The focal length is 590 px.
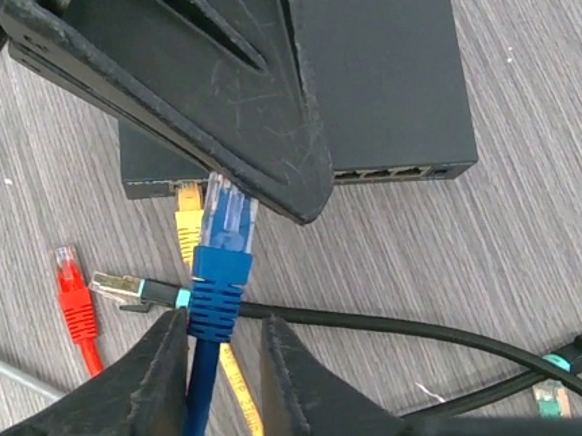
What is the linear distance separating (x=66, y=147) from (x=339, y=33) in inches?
5.41

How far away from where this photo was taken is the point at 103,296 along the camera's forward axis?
25.4cm

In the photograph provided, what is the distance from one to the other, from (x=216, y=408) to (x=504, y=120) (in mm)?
200

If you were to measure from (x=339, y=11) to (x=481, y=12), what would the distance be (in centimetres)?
8.9

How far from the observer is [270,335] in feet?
0.402

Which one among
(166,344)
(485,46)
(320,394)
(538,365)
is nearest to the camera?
(320,394)

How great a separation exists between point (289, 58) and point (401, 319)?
0.170 meters

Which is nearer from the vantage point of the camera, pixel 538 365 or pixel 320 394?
pixel 320 394

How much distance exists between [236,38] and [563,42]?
10.20 inches

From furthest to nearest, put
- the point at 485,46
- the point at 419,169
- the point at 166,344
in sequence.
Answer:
the point at 485,46 > the point at 419,169 > the point at 166,344

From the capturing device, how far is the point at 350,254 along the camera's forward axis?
0.277 m

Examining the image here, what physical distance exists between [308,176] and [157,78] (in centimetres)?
4.2

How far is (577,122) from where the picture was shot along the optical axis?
31.5cm

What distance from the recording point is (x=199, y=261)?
0.455 ft

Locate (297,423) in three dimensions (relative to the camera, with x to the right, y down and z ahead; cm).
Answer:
(0.1, 2.8, 7.8)

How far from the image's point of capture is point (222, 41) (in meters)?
0.125

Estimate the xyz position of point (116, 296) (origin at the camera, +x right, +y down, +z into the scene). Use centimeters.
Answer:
(-7.8, 3.5, 25.2)

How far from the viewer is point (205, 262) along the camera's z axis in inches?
5.45

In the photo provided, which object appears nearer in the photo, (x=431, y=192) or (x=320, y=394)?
(x=320, y=394)

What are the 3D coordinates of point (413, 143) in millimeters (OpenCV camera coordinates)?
(54, -32, 269)

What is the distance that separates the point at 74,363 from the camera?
0.244 m

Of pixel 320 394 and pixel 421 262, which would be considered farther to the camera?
pixel 421 262

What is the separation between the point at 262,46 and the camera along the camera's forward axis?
0.427 ft
